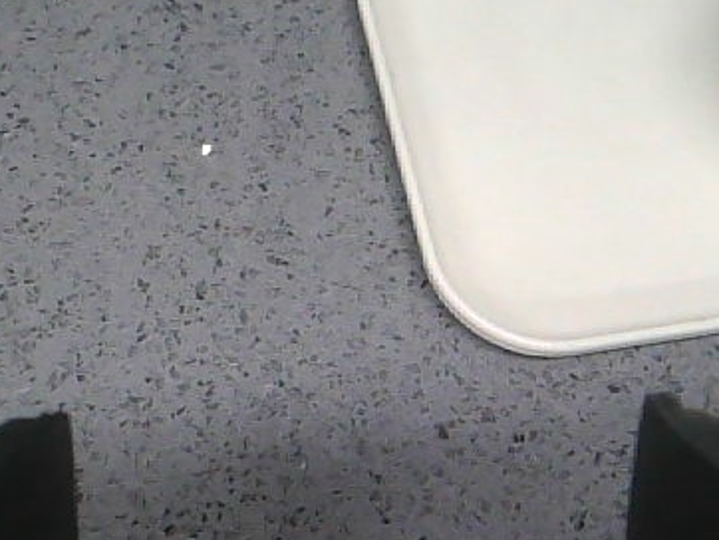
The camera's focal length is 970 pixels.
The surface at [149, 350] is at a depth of twenty-six centimetres.
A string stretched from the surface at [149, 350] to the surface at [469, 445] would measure nine centimetres.
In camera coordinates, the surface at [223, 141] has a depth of twenty-nine centimetres.
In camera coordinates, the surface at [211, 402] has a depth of twenty-five centimetres.
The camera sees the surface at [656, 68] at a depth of thirty-two centimetres.
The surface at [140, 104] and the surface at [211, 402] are ten centimetres apart.
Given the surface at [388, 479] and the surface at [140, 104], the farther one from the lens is the surface at [140, 104].
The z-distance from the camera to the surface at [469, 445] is twenty-six centimetres.
